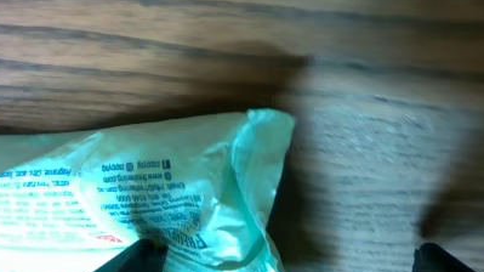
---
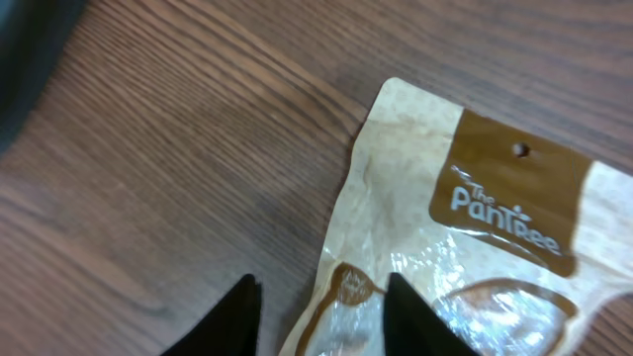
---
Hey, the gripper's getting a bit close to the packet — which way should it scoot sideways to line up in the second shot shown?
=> Right
